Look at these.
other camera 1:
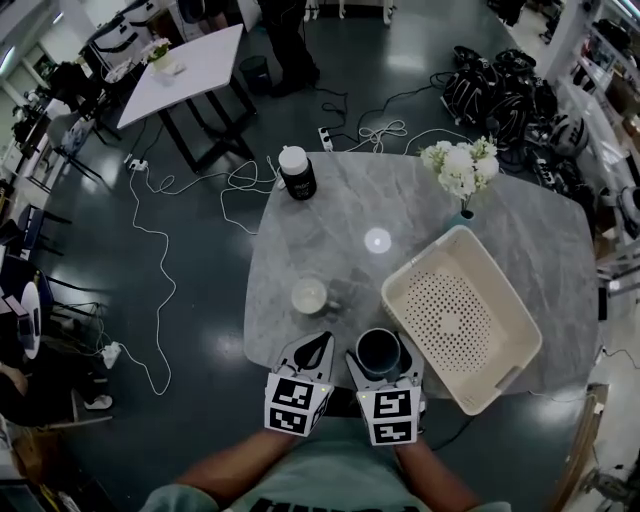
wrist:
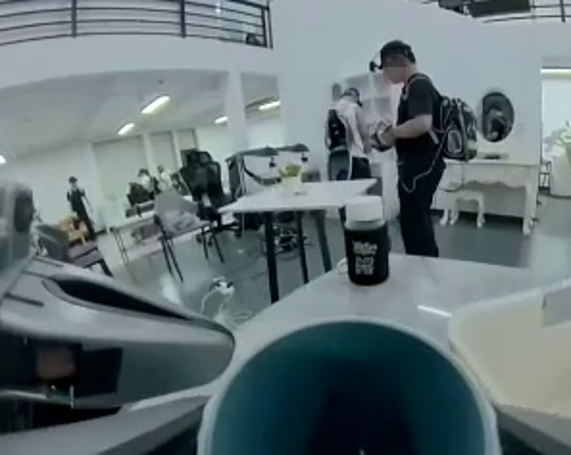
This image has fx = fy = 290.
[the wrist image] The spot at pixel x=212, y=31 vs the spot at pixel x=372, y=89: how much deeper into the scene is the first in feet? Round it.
2 feet
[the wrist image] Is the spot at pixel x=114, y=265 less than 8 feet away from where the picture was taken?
No
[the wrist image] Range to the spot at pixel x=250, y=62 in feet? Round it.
15 feet
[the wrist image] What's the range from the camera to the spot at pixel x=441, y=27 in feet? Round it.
9 feet
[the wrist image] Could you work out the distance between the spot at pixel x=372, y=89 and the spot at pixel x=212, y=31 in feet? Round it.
9 feet
